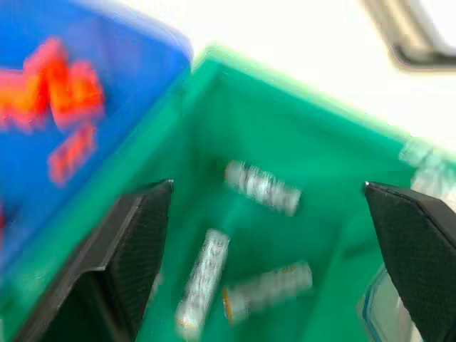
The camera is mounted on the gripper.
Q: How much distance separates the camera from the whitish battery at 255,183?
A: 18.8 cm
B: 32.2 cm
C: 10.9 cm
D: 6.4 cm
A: A
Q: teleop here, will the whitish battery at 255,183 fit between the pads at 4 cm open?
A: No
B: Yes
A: B
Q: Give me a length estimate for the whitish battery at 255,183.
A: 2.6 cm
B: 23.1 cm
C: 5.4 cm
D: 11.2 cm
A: C
